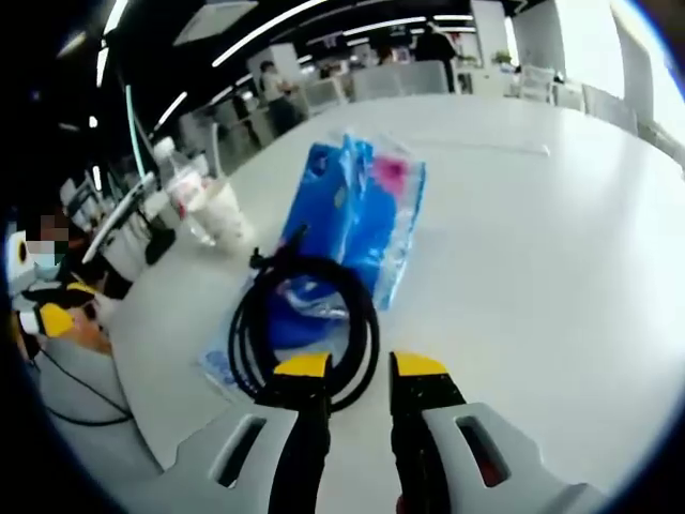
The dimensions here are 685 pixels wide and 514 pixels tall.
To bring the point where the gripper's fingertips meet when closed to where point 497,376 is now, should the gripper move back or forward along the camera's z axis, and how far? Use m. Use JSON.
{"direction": "back", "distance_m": 0.026}

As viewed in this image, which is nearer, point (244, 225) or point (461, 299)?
point (461, 299)

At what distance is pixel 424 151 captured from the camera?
0.32 meters

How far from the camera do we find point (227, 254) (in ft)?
0.87

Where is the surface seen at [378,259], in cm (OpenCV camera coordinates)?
(1.7, 0.6, 15.3)

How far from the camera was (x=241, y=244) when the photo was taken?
26.3cm

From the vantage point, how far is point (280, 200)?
1.065ft

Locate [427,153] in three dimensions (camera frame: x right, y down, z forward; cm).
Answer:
(11.4, -15.1, 31.6)

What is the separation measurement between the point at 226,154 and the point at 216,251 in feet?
13.09

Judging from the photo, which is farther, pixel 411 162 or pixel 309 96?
pixel 309 96

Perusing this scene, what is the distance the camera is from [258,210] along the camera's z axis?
0.33 m

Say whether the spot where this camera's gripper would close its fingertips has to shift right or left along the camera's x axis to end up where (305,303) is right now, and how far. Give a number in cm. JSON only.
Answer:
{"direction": "left", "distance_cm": 4.2}

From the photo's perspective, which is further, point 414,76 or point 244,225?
point 414,76

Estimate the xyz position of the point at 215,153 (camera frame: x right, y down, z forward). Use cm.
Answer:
(-86.0, -60.7, 113.1)

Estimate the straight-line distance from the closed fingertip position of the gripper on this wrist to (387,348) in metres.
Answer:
0.02

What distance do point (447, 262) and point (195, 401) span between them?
0.25 m

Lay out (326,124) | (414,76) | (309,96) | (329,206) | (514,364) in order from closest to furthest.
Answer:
1. (514,364)
2. (329,206)
3. (326,124)
4. (414,76)
5. (309,96)

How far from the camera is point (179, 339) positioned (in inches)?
7.22

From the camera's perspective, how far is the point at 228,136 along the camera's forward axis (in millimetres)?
3189

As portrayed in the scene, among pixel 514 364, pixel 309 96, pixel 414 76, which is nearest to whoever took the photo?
pixel 514 364

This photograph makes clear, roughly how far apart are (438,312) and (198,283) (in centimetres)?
27.7

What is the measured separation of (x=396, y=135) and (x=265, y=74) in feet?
11.03

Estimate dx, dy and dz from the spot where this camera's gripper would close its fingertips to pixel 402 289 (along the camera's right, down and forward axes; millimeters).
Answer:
(26, -26, 39)

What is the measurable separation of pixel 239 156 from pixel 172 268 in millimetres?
3931

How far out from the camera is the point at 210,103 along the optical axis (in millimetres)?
2941

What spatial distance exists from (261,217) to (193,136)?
4522mm

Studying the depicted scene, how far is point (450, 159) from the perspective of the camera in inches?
11.36
